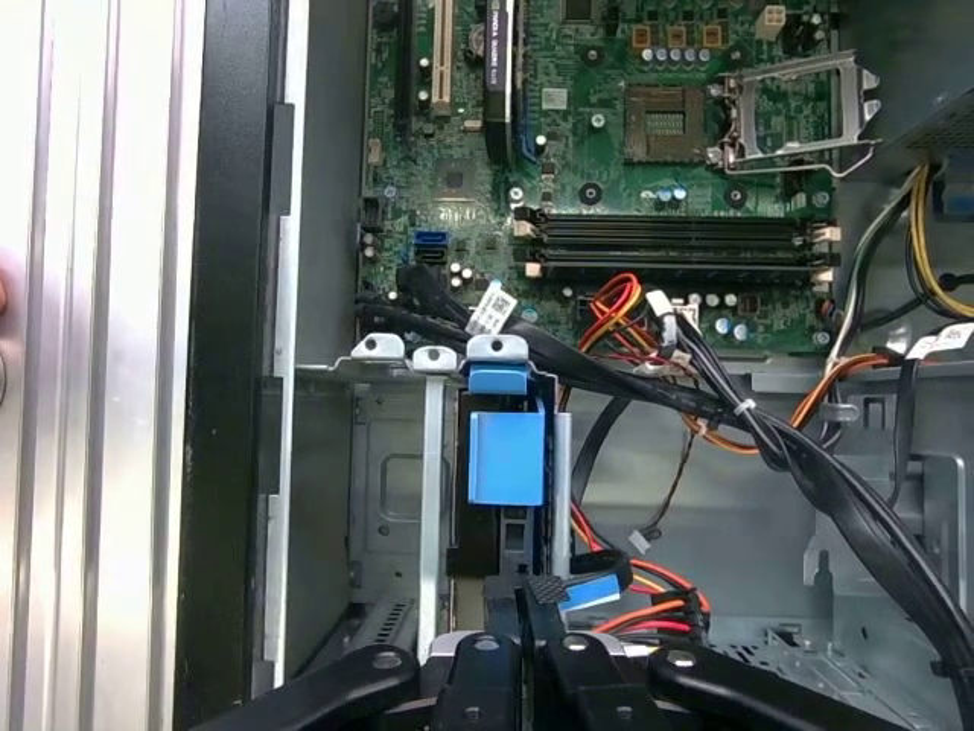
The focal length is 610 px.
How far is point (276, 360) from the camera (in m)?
0.165
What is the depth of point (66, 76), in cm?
34.9
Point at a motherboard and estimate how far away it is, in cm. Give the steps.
Location: (550, 153)
Edge pixels: (364, 177), (831, 177)
Size in the image = 831 - 364 = 467 px
Real size ≈ 24.3 cm
Depth = focal length × real size / size in the image = 610 × 24.3 / 467 = 31.7 cm
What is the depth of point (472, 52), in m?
0.316
